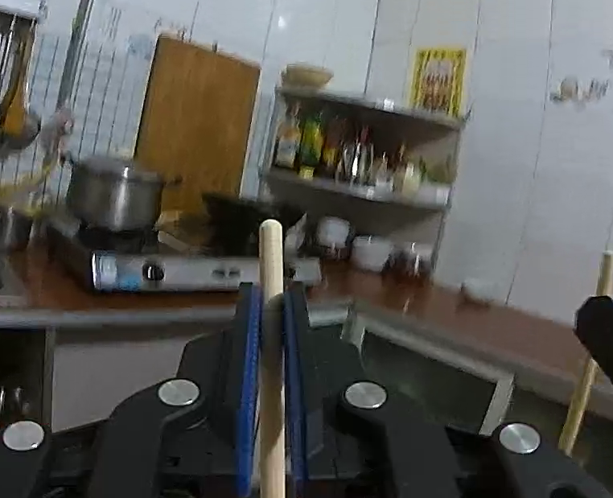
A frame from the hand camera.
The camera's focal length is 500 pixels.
[request] how far apart the condiment shelf at column 363, row 147 and the kitchen counter at column 61, row 288
(in m) Roughly is fine.
[reply] Measured point to point, the condiment shelf at column 363, row 147 and the kitchen counter at column 61, row 288 are 1.2 meters apart.
[request] Tell me: the kitchen counter at column 61, row 288 or the gas stove at column 190, row 268, which is nearer the camera?
[reply] Comparing the kitchen counter at column 61, row 288 with the gas stove at column 190, row 268, the nearer to the camera is the kitchen counter.
[request] Depth reading at the condiment shelf at column 363, row 147, in m? Roughly is fine.
[reply] Measured from the camera, the condiment shelf at column 363, row 147 is 1.8 meters away.
[request] Report the point-to-point distance between the surface at column 387, row 460 and the surface at column 165, row 121. (in m) Roughly is fine.
[reply] In the real scene, the surface at column 387, row 460 and the surface at column 165, row 121 are separated by 1.6 meters, point to point.
[request] Could you estimate how far the pot at column 113, row 191 is from the camera, in m? Roughly is fine.
[reply] From the viewpoint of this photo, the pot at column 113, row 191 is 1.1 meters away.
